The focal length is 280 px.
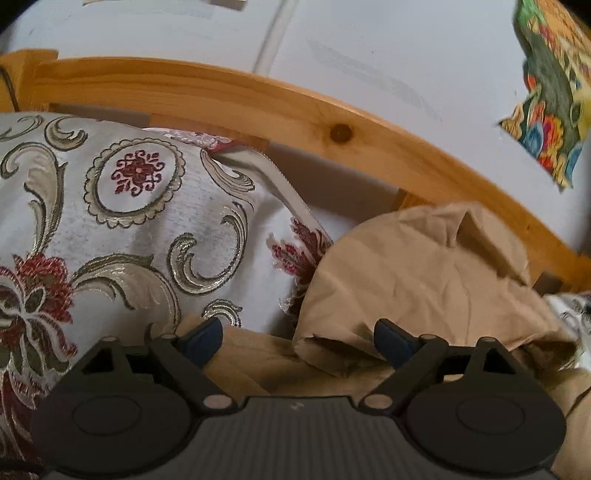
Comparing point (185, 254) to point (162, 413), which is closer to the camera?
point (162, 413)

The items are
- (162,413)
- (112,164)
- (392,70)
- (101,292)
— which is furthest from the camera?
(392,70)

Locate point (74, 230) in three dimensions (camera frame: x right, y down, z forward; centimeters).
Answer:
(-12.2, -1.4, 11.1)

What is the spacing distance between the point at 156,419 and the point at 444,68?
0.389 m

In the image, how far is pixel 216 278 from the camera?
172 mm

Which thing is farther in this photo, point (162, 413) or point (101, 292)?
point (101, 292)

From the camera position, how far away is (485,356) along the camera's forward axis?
0.238ft

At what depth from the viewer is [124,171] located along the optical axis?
142mm

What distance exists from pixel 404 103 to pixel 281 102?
156 mm

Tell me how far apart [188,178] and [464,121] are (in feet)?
1.068

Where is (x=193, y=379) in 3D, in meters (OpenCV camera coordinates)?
(-0.030, 0.035, 0.069)

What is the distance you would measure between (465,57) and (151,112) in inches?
14.40

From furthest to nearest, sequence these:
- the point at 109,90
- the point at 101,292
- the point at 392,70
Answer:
the point at 392,70 → the point at 109,90 → the point at 101,292

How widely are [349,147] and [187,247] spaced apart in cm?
16.3

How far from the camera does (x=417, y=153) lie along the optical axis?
0.233 metres

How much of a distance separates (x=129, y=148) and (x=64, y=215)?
0.225 ft

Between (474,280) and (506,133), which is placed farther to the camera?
(506,133)

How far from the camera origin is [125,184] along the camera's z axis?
0.458 ft

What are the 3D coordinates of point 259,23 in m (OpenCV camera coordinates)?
(-0.042, -0.255, 0.218)

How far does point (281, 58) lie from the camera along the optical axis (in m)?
0.242

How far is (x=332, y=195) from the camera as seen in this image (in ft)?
0.891

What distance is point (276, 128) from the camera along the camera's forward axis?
0.221 meters

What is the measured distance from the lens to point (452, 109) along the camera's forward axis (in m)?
0.266
